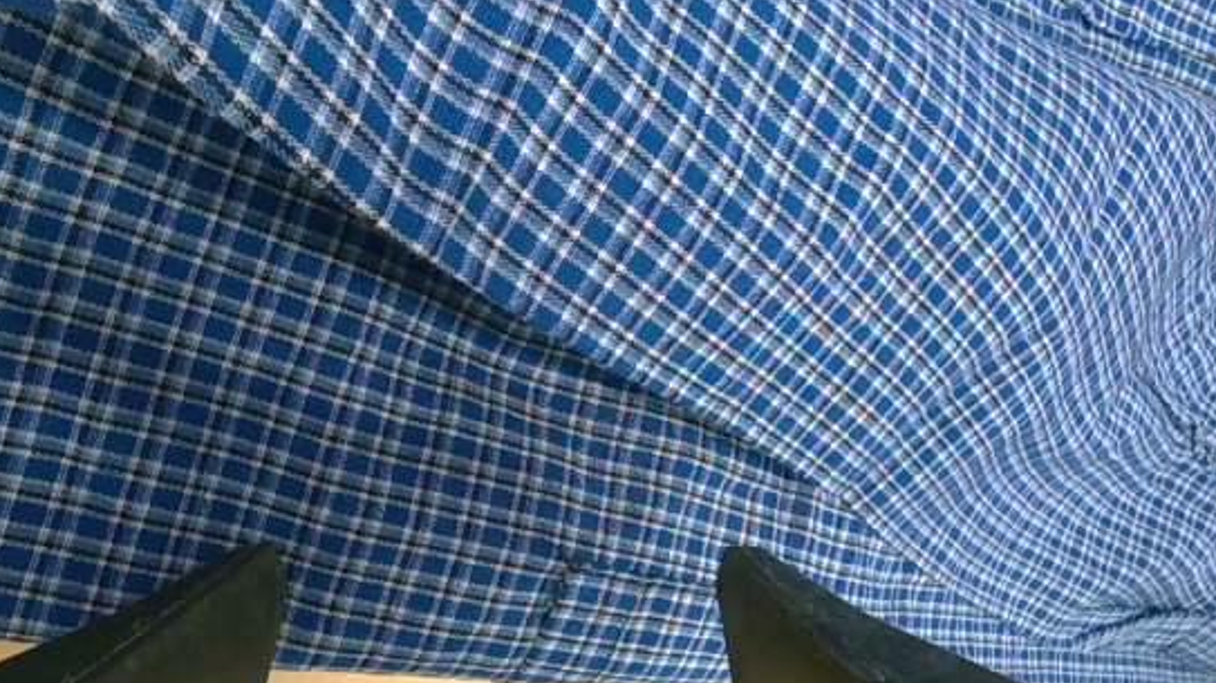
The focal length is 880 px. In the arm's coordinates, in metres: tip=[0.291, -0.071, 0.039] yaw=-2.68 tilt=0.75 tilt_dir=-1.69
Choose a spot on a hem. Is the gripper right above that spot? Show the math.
Hem: at (482, 670)
Spot straight below the gripper: (476, 546)
Error right in the image ≈ 0.001 m
Error up in the image ≈ -0.026 m
Image right, in the arm's axes = (cos(yaw), sin(yaw)) = (cos(-2.68), sin(-2.68)) = (-0.895, -0.445)
Image up, in the arm's axes = (-sin(yaw), cos(yaw)) = (0.445, -0.895)
Move = error right * image right + error up * image up = 0.001 * (-0.895, -0.445) + (-0.026) * (0.445, -0.895) = (-0.012, 0.023) m
Target = tip + move = (0.291, -0.071) + (-0.012, 0.023) = (0.279, -0.048) m
Distance to move = sqrt((-0.012)^2 + 0.023^2) = 0.026 m
Lined up (within 0.02 m)? 0.026 >= 0.02, so no
